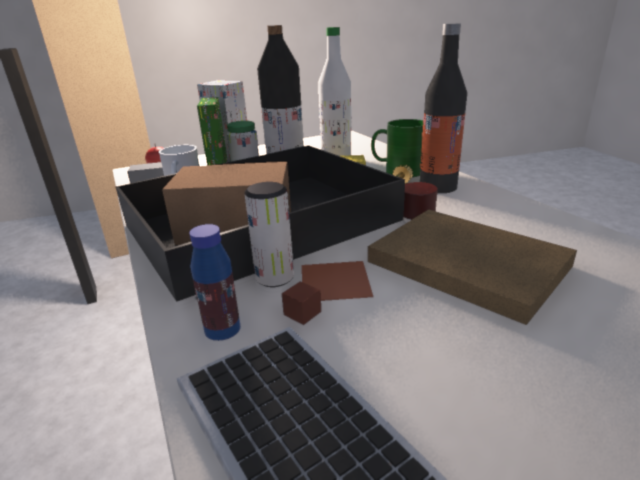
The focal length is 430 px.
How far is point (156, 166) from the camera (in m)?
0.960
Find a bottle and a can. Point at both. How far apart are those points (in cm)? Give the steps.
Bottle: pixel (280, 94), depth ≈ 88.5 cm
Can: pixel (270, 233), depth ≈ 54.0 cm
Offset across the image ≈ 29.1 cm
Depth offset = 88.5 - 54.0 = 34.5 cm
Distance = √(offset across the image² + depth offset²) = √(29.1² + 34.5²) = 45.1 cm
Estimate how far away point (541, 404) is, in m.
0.390
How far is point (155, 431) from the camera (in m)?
1.382
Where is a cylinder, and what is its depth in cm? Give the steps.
Location: (419, 199)
Edges: (404, 200), (436, 201)
Size in the image = √((436 - 404)² + (201 - 200)²) = 32 px
Physical size ≈ 5.4 cm
Depth = focal length · physical size / size in the image = 430 · 5.4 / 32 = 72.6 cm
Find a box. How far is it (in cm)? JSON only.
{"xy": [212, 131], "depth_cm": 89.5}
